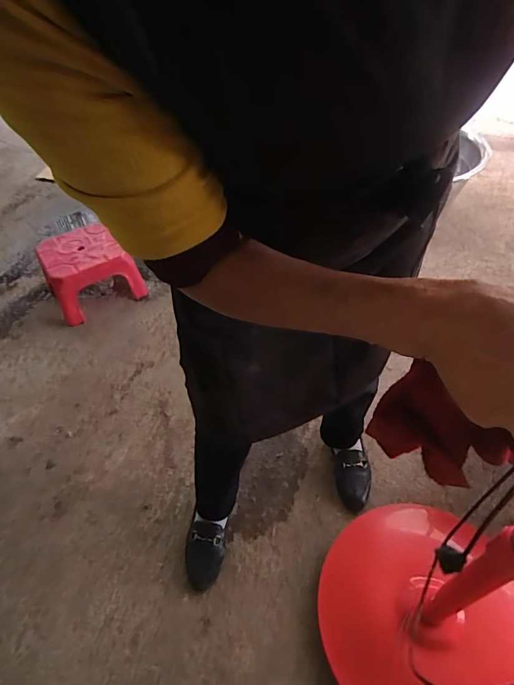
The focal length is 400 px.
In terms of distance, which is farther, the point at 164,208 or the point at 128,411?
the point at 128,411

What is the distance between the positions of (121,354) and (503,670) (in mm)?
1192

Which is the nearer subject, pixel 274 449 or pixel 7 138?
pixel 274 449

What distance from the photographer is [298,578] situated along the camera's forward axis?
2.835 feet

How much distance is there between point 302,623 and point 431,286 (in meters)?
0.824

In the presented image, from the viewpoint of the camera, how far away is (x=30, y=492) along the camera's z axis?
3.333 feet

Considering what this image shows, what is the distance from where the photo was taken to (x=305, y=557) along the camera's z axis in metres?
0.889

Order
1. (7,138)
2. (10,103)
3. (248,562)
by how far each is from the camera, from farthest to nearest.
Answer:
1. (7,138)
2. (248,562)
3. (10,103)

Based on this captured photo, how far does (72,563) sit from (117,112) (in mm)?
990

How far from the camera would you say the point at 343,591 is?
815 mm

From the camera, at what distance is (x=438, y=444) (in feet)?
1.003

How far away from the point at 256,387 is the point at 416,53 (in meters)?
0.477

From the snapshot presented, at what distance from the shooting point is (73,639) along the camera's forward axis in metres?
0.809

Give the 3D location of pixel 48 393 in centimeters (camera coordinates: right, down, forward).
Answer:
(-63.8, 15.5, 123.3)

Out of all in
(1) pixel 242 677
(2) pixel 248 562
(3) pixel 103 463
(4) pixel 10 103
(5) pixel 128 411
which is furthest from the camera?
(5) pixel 128 411

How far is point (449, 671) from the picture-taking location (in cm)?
69.7

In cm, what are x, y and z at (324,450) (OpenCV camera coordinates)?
(17.7, 28.4, 105.7)

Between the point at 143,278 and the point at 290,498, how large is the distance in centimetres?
94.3

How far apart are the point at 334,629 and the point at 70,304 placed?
1.159 meters

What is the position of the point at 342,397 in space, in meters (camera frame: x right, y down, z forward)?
(0.150, 0.096, 0.709)

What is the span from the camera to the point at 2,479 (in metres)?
1.043

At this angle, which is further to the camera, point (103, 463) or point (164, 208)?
point (103, 463)

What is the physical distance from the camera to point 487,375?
9.13 inches
